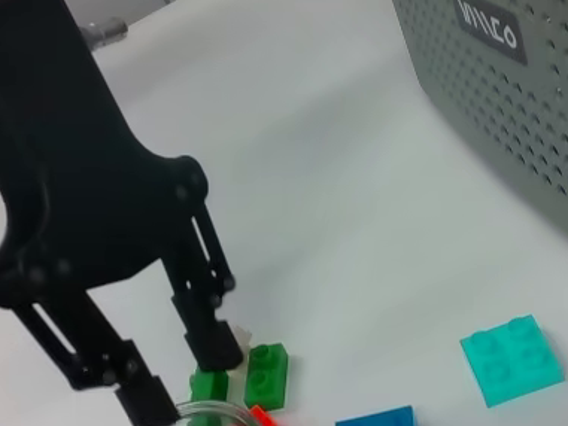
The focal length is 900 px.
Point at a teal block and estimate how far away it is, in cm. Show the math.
Pixel: (512, 359)
Edges: (474, 373), (549, 346)
Apparent span = √((549 − 474)² + (373 − 346)²) = 80 px
Actual span ≈ 3.1 cm
Depth = focal length × actual span / apparent span = 900 × 3.1 / 80 = 34.9 cm
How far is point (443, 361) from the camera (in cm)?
38.7
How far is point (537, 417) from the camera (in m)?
0.35
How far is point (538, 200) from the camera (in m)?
0.41
